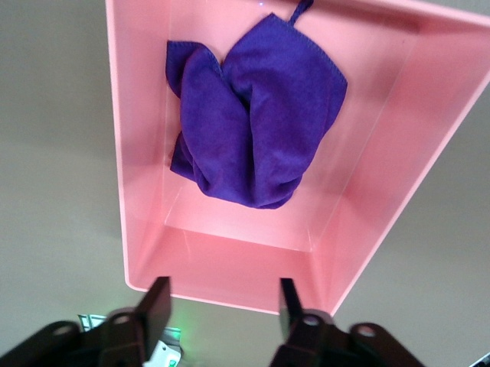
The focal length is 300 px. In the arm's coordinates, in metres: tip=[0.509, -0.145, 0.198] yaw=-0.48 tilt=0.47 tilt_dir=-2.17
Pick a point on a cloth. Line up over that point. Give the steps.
Cloth: pixel (257, 111)
Where the gripper would land: (242, 165)
Offset right in the picture ~ 0.013 m
Offset up in the picture ~ 0.046 m
Picture right, in the arm's axes = (cos(yaw), sin(yaw)) = (cos(-0.48), sin(-0.48)) = (0.887, -0.462)
Picture up, in the arm's axes = (-sin(yaw), cos(yaw)) = (0.462, 0.887)
Move = offset right * picture right + offset up * picture up = 0.013 * (0.887, -0.462) + 0.046 * (0.462, 0.887) = (0.033, 0.035) m
Goal = tip + move = (0.509, -0.145) + (0.033, 0.035) = (0.542, -0.110) m
Distance to move = sqrt(0.033**2 + 0.035**2) = 0.048 m
Lined up before moving (within 0.02 m)? 0.048 >= 0.02, so no
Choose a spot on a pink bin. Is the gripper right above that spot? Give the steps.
Pink bin: pixel (412, 59)
Where the gripper would land: (242, 165)
Offset right in the picture ~ 0.153 m
Offset up in the picture ~ 0.087 m
Picture right, in the arm's axes = (cos(yaw), sin(yaw)) = (cos(-0.48), sin(-0.48)) = (0.887, -0.462)
Picture up, in the arm's axes = (-sin(yaw), cos(yaw)) = (0.462, 0.887)
Move = offset right * picture right + offset up * picture up = 0.153 * (0.887, -0.462) + 0.087 * (0.462, 0.887) = (0.176, 0.006) m
Goal = tip + move = (0.509, -0.145) + (0.176, 0.006) = (0.685, -0.139) m
Distance to move = sqrt(0.176**2 + 0.006**2) = 0.176 m
Lined up (within 0.02 m)? 0.176 >= 0.02, so no
